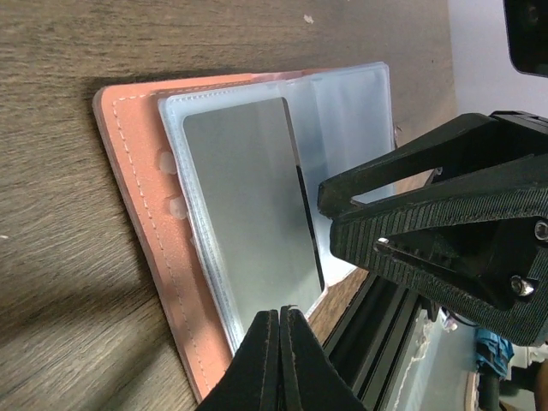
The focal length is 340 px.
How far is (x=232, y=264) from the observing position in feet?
0.350

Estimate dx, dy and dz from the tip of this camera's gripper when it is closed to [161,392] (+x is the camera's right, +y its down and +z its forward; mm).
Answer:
(-34, 18, 0)

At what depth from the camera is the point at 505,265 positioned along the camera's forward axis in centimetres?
11.4

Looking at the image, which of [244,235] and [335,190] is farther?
[335,190]

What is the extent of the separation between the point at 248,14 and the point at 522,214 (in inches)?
4.64

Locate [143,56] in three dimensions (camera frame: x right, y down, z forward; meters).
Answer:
(-0.037, -0.042, 0.093)

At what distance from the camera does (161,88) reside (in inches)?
3.55

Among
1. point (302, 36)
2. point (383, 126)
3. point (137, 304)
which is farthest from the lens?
point (383, 126)

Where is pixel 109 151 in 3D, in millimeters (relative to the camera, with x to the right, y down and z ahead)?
(-42, -14, 83)

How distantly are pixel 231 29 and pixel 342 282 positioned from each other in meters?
0.139

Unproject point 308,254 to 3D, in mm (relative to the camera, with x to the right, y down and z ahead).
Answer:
(13, 20, 143)

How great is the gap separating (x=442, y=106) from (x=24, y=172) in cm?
49.1

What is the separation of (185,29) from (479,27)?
0.609m

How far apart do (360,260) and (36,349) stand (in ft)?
0.307

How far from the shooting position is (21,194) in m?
0.069

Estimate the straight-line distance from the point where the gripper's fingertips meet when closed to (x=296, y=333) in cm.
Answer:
2.2

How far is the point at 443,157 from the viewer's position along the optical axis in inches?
5.50

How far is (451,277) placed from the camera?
0.392 feet

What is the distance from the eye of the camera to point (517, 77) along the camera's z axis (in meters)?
0.537

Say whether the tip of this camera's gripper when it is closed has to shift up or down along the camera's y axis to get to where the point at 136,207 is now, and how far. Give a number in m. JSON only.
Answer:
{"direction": "up", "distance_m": 0.035}

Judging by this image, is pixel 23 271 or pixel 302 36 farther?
pixel 302 36

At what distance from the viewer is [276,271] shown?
4.89 inches

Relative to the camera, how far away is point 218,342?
4.19 inches

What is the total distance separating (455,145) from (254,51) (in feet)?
0.296

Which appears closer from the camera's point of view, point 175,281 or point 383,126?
point 175,281

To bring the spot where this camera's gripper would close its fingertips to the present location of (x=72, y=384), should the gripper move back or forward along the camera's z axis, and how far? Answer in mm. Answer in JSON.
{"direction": "back", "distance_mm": 19}

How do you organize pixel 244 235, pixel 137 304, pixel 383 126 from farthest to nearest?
pixel 383 126 → pixel 244 235 → pixel 137 304
